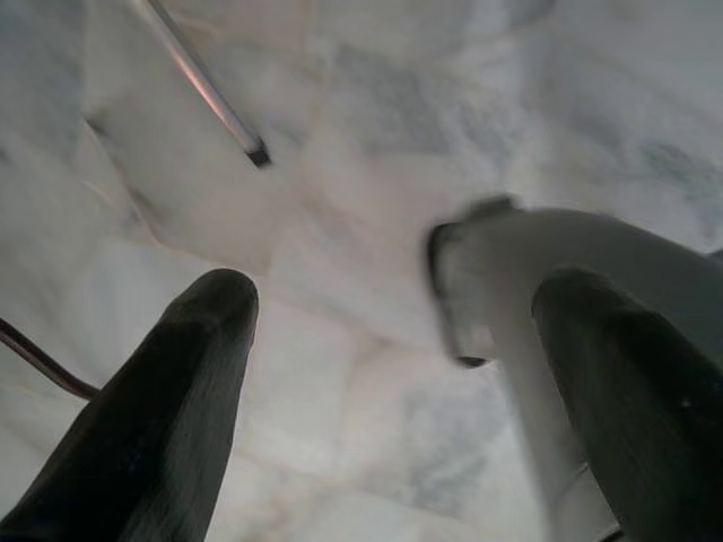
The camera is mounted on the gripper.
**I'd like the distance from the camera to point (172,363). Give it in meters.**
~0.064 metres

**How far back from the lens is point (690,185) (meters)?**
~0.570 metres

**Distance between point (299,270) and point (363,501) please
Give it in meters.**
~0.364 metres

